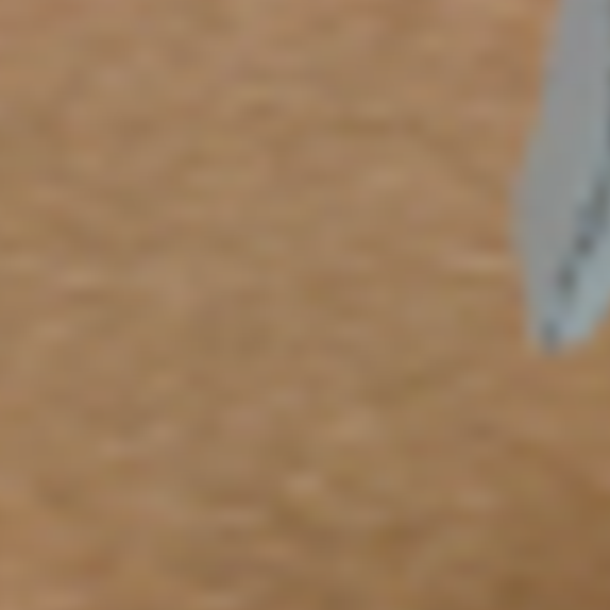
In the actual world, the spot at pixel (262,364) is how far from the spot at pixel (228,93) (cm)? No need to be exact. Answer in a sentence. The real-world distance between the spot at pixel (262,364) and the spot at pixel (228,93) is approximately 8 centimeters.
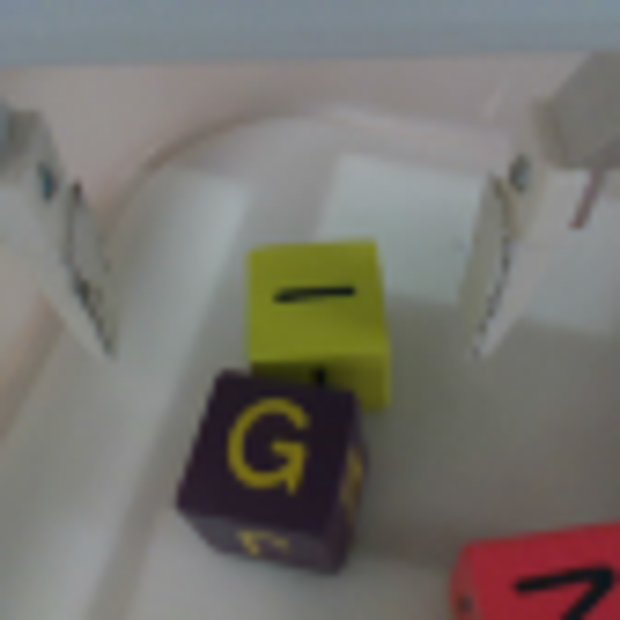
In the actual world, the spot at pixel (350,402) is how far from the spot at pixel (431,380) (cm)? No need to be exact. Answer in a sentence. The real-world distance between the spot at pixel (350,402) and the spot at pixel (431,380) is approximately 5 centimeters.
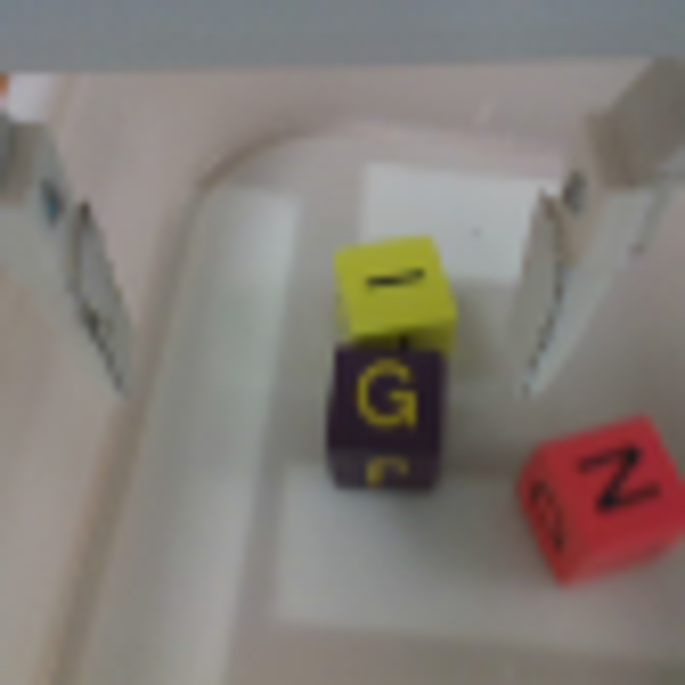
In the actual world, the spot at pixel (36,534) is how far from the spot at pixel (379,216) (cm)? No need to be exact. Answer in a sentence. The real-world distance between the spot at pixel (36,534) and the spot at pixel (379,216) is approximately 17 centimeters.
